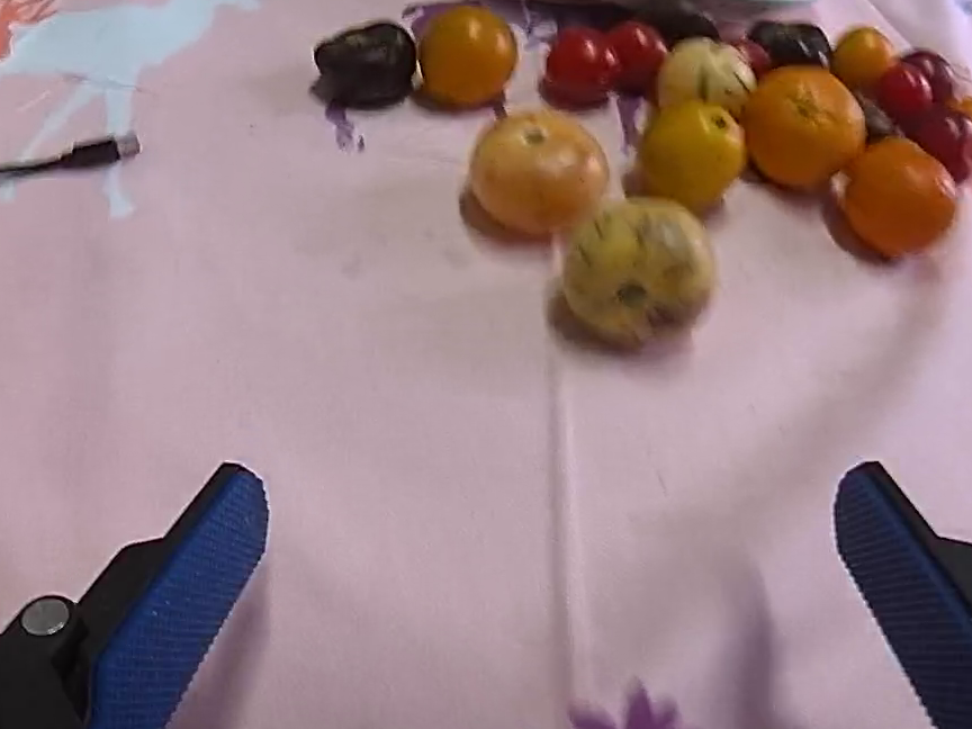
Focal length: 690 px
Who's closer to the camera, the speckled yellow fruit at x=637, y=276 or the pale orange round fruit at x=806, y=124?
the speckled yellow fruit
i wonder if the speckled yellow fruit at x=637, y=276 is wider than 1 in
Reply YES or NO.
YES
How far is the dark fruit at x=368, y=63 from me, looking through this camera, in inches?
~9.6 in
